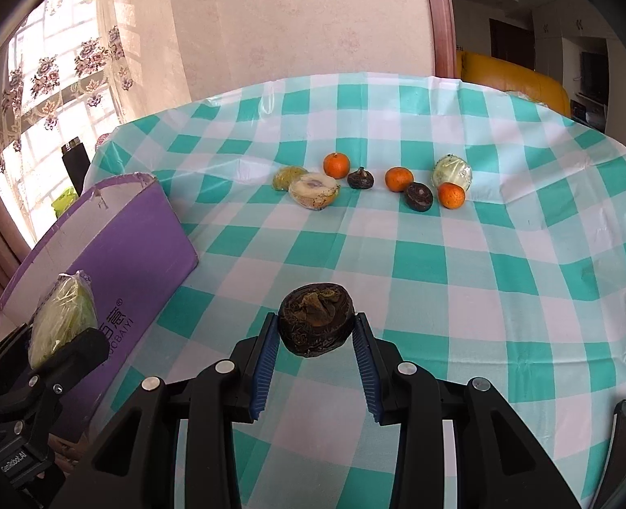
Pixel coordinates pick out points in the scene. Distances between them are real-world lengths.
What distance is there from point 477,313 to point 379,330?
0.09m

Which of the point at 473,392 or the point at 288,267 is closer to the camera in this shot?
the point at 473,392

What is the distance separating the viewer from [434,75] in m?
0.56

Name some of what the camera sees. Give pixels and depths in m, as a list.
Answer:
- dark wrinkled fruit (316, 325): 0.109 m

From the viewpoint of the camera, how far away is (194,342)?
20.8 cm

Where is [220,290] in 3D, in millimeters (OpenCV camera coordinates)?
(-99, 38, 253)

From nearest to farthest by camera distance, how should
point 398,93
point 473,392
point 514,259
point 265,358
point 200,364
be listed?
point 473,392
point 265,358
point 200,364
point 514,259
point 398,93

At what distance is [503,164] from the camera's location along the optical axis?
0.30 meters

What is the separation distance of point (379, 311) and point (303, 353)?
0.374 ft

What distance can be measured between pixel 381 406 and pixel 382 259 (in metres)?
0.20

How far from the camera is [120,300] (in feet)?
0.61

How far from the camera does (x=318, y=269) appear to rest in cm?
25.5

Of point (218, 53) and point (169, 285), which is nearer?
point (169, 285)

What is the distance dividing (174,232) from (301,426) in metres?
0.23

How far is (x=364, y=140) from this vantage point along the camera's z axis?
15.54 inches

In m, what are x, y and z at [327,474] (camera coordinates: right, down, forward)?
(0.009, 0.145, 0.118)

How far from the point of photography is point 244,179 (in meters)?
0.42

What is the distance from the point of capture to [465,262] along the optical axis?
23.2cm
